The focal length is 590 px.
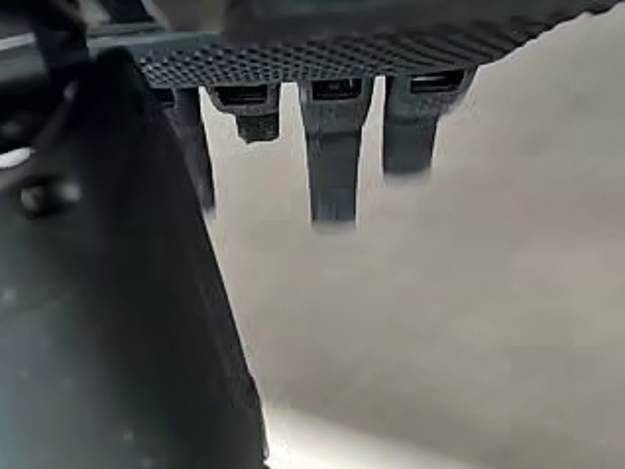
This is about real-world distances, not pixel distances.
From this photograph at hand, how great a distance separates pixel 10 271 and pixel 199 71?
43mm

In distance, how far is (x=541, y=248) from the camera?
602 mm

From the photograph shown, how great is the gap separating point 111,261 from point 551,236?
598mm

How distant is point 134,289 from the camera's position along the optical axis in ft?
0.19

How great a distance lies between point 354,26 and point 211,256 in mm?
30

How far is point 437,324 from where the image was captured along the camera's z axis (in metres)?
0.65

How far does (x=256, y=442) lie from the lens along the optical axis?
0.07 meters

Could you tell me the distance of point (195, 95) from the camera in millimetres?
115

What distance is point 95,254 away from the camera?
2.12 inches

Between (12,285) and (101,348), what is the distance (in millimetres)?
10

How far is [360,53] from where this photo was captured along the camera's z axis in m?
0.08

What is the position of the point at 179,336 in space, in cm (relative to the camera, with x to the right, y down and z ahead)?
(-1.4, 1.1, 6.2)

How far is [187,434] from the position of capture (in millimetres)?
62

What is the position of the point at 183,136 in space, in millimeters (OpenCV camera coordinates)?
(-28, -21, 128)

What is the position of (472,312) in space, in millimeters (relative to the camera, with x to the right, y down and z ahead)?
(167, 83, 631)

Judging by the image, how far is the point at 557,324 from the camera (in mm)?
604
